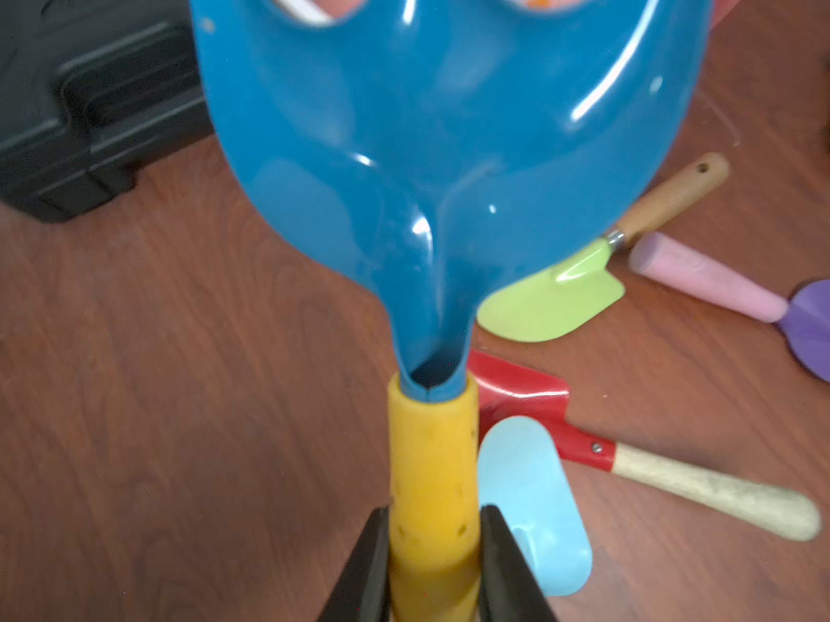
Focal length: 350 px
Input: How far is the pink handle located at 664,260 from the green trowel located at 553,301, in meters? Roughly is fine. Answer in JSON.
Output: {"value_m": 0.07}
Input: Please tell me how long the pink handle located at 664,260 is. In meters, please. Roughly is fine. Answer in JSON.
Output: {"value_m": 0.11}
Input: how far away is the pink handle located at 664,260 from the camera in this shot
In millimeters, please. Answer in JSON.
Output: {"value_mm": 212}
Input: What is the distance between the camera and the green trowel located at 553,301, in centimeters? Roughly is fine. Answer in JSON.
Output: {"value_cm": 24}
